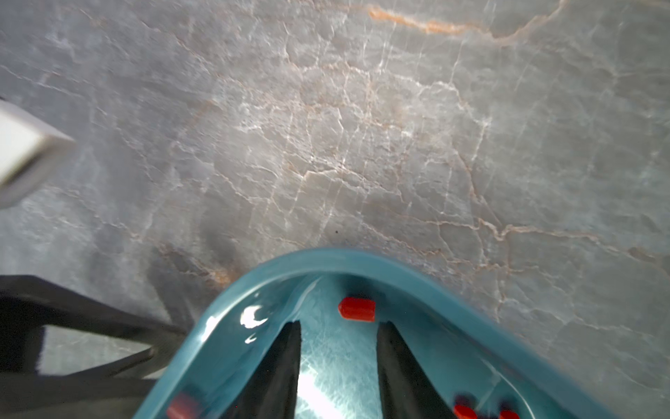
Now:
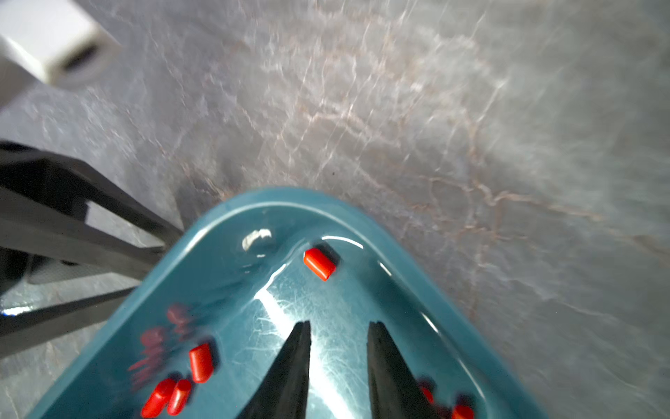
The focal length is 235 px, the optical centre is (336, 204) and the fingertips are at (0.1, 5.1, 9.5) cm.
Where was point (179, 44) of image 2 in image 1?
[134, 110]
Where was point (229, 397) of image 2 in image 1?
out of view
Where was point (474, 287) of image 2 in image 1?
[499, 324]
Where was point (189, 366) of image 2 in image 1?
out of view
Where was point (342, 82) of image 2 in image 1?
[329, 136]
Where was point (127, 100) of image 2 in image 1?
[75, 180]
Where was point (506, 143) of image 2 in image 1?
[501, 178]
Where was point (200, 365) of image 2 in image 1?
out of view
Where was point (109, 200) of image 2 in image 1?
[75, 318]
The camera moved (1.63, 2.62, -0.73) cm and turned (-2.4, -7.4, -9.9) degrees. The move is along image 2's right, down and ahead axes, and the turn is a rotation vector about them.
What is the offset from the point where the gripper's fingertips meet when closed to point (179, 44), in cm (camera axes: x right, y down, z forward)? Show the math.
Same point in image 1: (134, 110)
Lens distortion: small, but non-square pixels can throw off triangulation
Depth: about 17.5 cm
Right of the camera: about -11.7 cm
Down from the camera: about -11.1 cm
Offset = (right, down, depth) - fingertips = (-11.7, -11.1, 17.5) - (0.1, 5.1, 9.5) = (-11.8, -16.2, 8.0) cm
Would the fingertips close on that exact spot? no
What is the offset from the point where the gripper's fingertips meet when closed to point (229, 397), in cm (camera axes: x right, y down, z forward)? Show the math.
Same point in image 1: out of view, so can't triangulate
Depth: about 14.0 cm
Right of the camera: about -6.4 cm
Down from the camera: about 10.8 cm
Offset = (right, down, depth) - fingertips = (-6.4, 10.8, 14.0) - (0.1, 5.1, 9.5) = (-6.5, 5.7, 4.5) cm
Would the fingertips close on that exact spot? no
